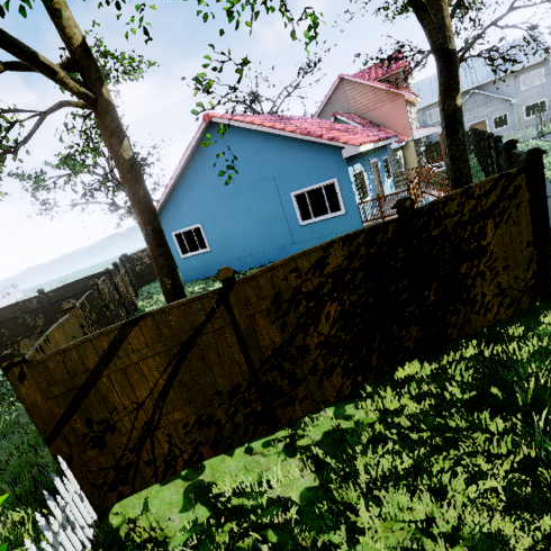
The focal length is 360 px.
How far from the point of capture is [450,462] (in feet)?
12.5

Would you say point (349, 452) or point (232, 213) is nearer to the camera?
point (349, 452)

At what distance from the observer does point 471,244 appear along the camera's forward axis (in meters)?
6.05

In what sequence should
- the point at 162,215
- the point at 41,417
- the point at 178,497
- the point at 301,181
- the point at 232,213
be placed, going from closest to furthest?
the point at 41,417 < the point at 178,497 < the point at 301,181 < the point at 232,213 < the point at 162,215

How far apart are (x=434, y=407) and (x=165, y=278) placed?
18.8ft

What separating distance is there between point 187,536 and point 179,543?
15 cm

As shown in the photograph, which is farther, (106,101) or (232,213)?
(232,213)

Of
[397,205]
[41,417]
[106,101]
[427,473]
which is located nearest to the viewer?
[427,473]

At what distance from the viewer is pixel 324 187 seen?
14791 millimetres

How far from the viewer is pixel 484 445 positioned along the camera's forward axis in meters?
4.18

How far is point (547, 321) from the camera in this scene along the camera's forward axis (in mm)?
6242

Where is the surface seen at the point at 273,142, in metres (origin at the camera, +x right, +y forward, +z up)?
(-0.13, 14.97, 5.33)

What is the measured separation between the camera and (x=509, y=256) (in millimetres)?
6337

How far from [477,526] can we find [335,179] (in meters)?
12.7

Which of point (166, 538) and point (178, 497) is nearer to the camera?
point (166, 538)

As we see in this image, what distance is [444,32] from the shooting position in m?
9.19

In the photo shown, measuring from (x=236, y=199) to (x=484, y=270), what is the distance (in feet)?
39.5

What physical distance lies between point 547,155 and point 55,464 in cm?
2732

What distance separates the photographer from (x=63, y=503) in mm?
3842

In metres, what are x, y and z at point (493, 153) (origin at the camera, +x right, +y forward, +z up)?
(7.68, 13.72, 4.28)

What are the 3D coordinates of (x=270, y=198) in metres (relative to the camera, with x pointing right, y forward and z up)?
(-0.28, 15.85, 3.28)

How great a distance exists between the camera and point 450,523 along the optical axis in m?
3.33

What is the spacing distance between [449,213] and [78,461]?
253 inches
